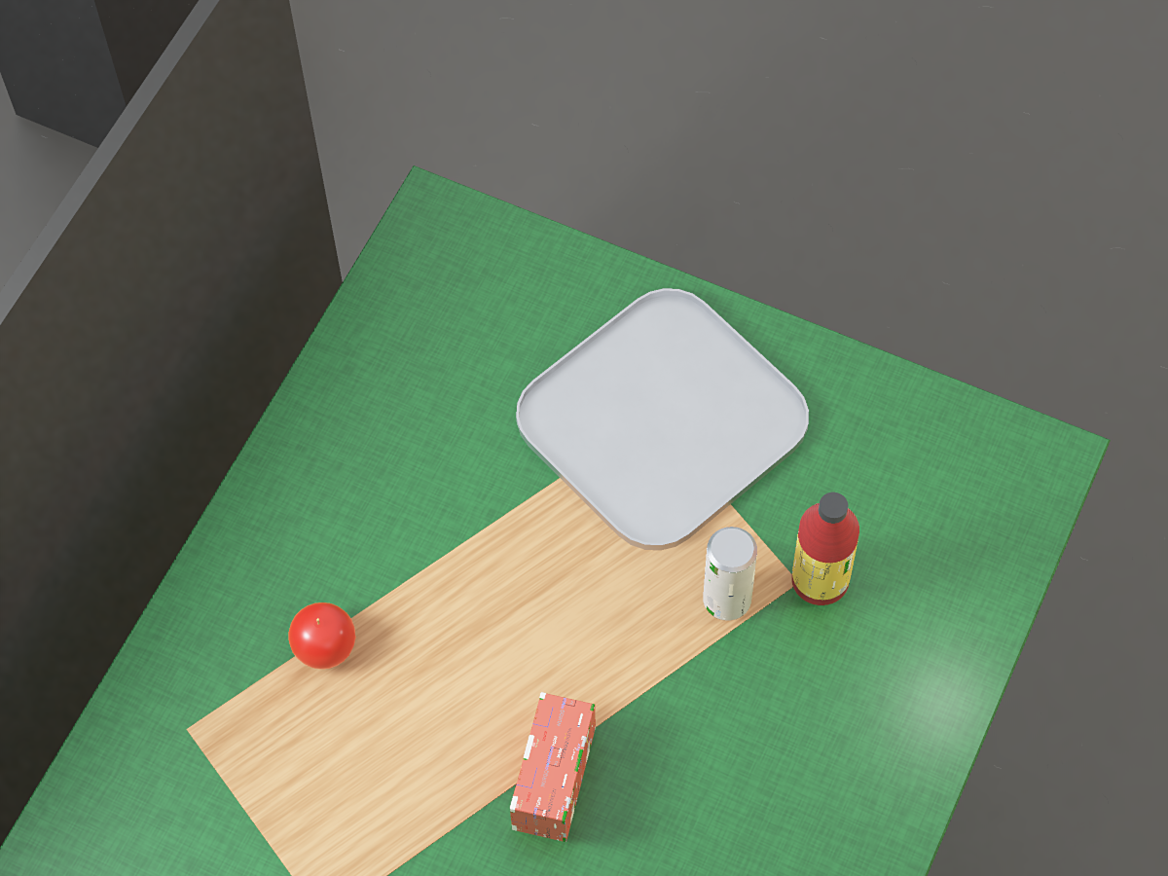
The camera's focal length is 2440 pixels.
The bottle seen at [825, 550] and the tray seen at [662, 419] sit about 0.31 meters from each other.
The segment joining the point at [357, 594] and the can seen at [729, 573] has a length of 0.42 meters.
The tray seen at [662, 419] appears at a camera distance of 2.78 meters.
